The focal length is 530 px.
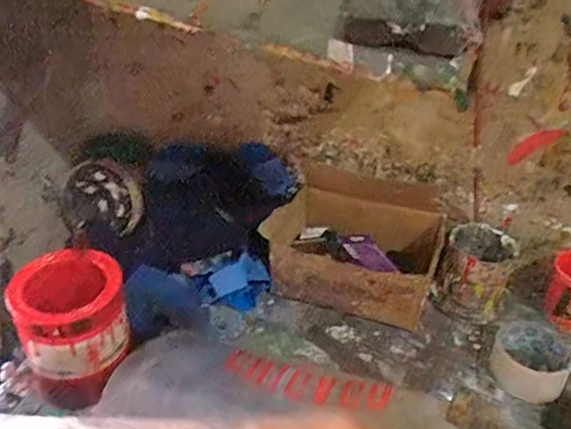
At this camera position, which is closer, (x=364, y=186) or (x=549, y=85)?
(x=549, y=85)

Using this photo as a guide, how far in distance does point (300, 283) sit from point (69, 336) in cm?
29.2

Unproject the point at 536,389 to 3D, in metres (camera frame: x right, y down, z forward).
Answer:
(0.279, 0.194, 0.594)

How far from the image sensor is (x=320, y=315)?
705mm

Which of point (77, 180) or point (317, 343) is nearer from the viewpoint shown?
point (317, 343)

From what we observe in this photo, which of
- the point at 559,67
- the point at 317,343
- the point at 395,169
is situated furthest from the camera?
the point at 395,169

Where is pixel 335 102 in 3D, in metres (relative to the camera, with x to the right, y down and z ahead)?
(0.066, -0.148, 0.708)

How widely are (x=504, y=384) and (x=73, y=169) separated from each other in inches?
25.62

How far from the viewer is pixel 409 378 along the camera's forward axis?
63.0 centimetres

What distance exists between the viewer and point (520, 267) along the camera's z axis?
2.259 feet

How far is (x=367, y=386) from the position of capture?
570 mm

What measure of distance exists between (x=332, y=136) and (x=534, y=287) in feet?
1.086

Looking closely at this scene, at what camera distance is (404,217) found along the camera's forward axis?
0.777 m

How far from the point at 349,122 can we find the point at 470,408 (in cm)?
38.2

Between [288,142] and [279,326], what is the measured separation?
271mm

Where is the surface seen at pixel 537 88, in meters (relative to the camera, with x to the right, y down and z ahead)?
(0.305, -0.152, 0.647)

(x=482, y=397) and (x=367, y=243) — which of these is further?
(x=367, y=243)

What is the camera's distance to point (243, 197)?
0.849 meters

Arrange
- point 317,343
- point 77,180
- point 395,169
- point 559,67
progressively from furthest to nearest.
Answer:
point 77,180 → point 395,169 → point 317,343 → point 559,67

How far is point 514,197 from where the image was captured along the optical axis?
693 millimetres

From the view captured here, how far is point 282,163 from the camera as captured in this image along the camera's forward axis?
0.823 metres

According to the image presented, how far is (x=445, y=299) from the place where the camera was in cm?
70.5

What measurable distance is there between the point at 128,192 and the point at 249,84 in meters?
0.236
